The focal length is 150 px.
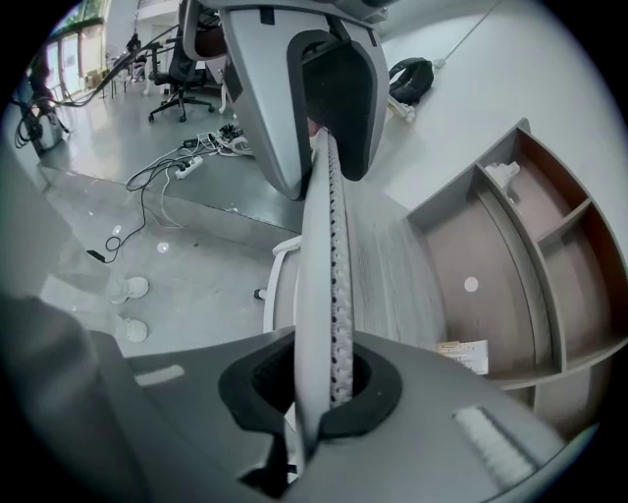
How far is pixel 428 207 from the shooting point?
48.1 cm

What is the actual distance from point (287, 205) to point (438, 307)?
884mm

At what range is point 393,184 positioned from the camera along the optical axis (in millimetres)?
826

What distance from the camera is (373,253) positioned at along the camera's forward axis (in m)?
0.35

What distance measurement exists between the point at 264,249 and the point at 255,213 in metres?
0.28

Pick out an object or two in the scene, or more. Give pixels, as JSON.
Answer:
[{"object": "backrest", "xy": [329, 264]}]

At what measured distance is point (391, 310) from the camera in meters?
0.29

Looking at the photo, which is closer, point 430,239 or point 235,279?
point 430,239

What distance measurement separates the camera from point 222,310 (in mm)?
713

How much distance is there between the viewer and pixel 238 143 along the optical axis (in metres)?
0.84

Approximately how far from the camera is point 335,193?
3.09 inches

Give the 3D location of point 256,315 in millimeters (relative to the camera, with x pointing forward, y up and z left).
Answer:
(783, -370, 329)

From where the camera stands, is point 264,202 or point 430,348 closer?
point 430,348

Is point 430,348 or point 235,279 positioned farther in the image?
point 235,279

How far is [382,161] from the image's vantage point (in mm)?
960

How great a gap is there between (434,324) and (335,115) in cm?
53.6

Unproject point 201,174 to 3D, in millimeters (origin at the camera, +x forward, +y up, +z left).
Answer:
(700, 459, 668)

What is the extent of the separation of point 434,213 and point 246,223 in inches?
35.10
